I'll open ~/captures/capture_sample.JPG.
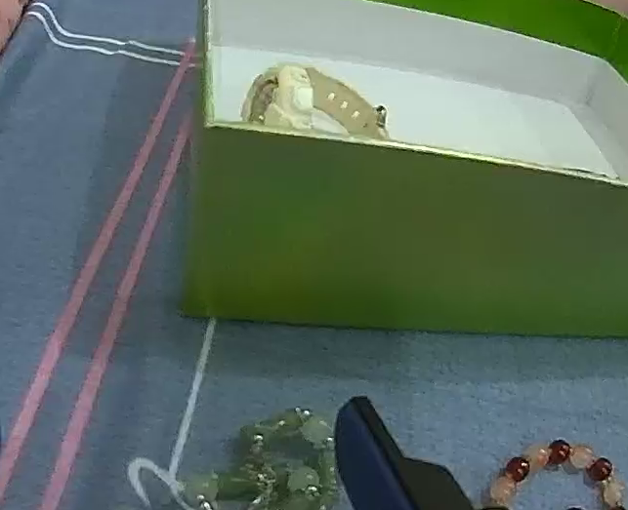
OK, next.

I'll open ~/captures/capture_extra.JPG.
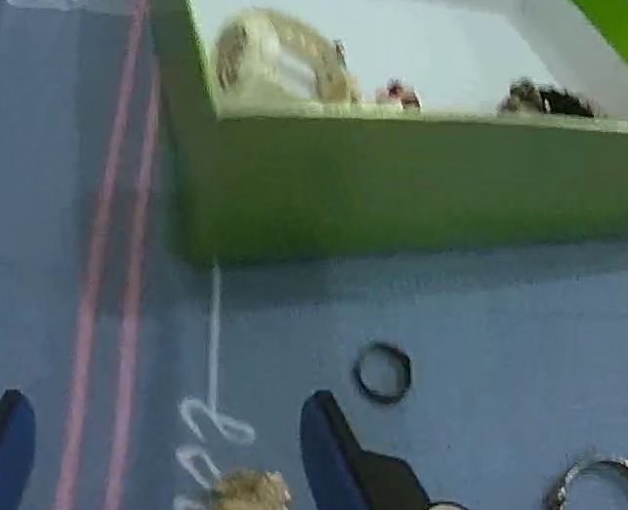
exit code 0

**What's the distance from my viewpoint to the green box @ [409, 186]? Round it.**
8 inches

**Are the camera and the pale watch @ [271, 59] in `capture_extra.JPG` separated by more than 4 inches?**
Yes

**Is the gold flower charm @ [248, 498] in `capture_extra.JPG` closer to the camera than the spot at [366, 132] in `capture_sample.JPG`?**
Yes

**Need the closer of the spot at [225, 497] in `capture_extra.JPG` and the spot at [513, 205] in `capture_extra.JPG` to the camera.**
The spot at [225, 497] in `capture_extra.JPG`

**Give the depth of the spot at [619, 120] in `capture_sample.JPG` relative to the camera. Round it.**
14 inches

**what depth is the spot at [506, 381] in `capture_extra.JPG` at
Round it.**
8 inches

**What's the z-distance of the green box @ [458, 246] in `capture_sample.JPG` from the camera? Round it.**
7 inches

